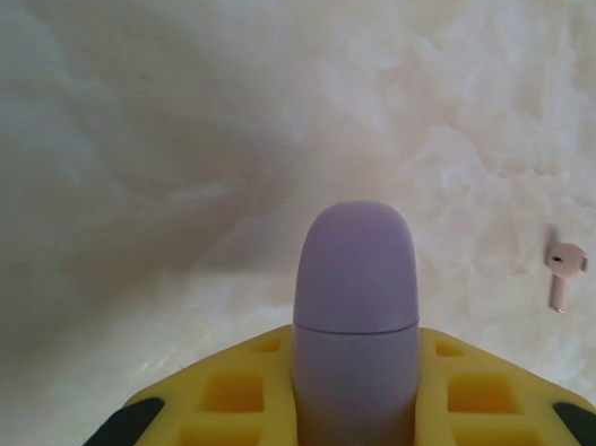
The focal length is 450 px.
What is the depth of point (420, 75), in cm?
15.1
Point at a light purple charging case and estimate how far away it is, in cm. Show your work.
Pixel: (355, 370)
Edge pixels: (293, 329), (417, 329)
Size in pixels = 417 - 293 = 124 px
Actual size ≈ 1.9 cm
Depth = focal length × actual size / size in pixels = 450 × 1.9 / 124 = 6.9 cm
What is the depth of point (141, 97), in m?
0.102
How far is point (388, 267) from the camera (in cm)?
6.9
